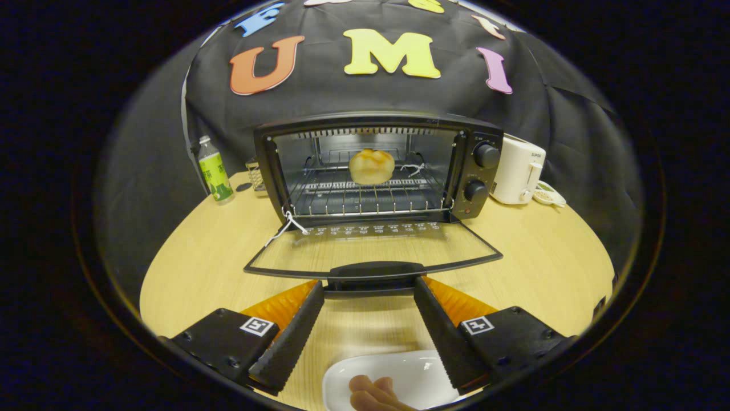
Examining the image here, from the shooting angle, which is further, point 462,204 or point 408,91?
point 408,91

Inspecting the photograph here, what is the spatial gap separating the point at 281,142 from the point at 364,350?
0.268 metres

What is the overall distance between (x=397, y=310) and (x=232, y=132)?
670mm

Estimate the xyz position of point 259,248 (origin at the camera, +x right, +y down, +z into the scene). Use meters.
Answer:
(-0.165, 0.061, 0.241)

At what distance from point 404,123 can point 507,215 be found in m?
0.288

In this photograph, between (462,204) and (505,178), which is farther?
(505,178)

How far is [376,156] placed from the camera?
0.804 ft

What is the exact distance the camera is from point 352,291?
13.5cm

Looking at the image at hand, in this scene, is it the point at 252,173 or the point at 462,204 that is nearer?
the point at 462,204

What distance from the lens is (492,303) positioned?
15.6 centimetres

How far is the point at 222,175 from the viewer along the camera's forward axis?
1.058 ft

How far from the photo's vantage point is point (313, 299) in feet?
0.374

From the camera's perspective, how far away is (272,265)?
0.213m

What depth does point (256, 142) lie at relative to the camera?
0.171 meters

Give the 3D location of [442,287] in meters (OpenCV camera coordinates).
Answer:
(0.053, 0.062, 0.119)

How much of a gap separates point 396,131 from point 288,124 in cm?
11.5

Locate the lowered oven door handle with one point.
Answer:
(373, 269)

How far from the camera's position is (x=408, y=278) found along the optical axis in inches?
5.59
